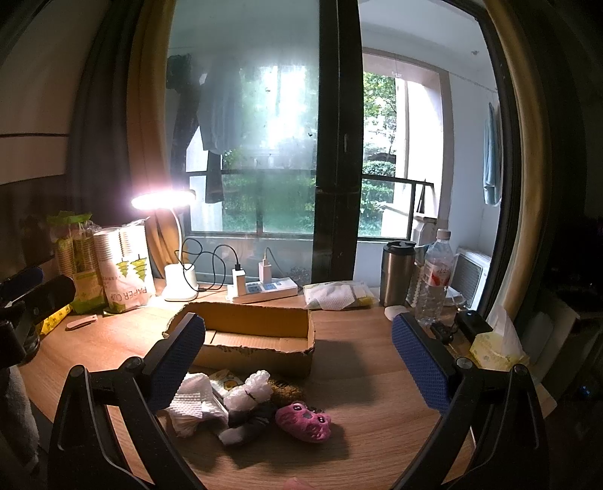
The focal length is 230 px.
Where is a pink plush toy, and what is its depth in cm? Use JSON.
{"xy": [296, 419], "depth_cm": 23.7}
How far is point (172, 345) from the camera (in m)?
0.077
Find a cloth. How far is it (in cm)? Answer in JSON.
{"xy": [493, 187], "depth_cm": 114.1}
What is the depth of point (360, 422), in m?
0.253
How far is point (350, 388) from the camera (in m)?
0.323
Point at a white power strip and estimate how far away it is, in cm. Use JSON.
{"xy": [281, 288], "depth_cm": 62.8}
